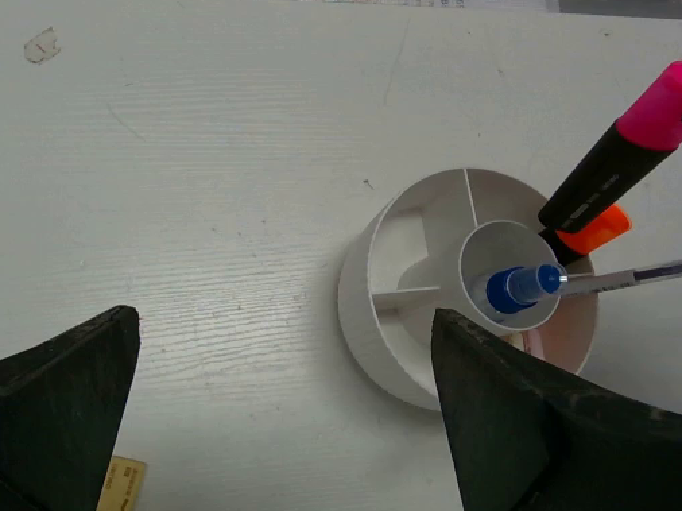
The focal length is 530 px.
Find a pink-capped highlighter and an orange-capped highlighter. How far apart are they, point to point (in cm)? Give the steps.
Pink-capped highlighter: at (651, 130), depth ≈ 21.0 cm
Orange-capped highlighter: at (570, 247), depth ≈ 31.8 cm
Offset in the image plane ≈ 5.0 cm
Depth offset = 31.8 - 21.0 = 10.8 cm
Distance = √(offset in the image plane² + depth offset²) = √(5.0² + 10.8²) = 11.9 cm
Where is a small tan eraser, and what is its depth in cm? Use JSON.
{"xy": [124, 477], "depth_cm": 32.2}
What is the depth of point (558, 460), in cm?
7.5
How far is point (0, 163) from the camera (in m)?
0.367
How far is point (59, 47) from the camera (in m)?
0.397
